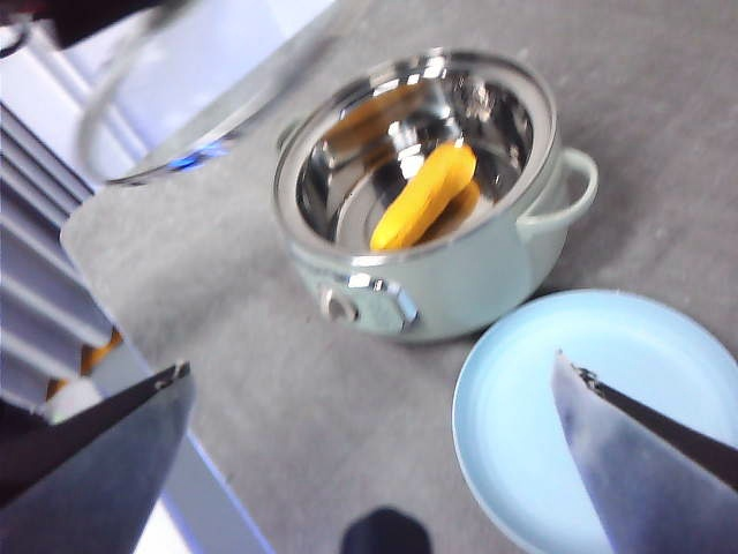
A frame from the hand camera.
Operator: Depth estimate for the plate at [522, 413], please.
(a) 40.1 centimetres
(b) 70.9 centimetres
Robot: a
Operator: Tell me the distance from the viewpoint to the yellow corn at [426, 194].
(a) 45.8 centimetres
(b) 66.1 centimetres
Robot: a
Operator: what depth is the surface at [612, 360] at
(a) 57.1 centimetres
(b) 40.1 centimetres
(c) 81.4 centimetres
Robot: b
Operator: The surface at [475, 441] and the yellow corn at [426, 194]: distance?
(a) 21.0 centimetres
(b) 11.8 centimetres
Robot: a
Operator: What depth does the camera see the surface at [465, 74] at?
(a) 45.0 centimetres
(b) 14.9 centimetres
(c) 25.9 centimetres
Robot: a
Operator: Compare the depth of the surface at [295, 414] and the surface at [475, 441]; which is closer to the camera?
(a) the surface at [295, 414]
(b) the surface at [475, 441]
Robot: b
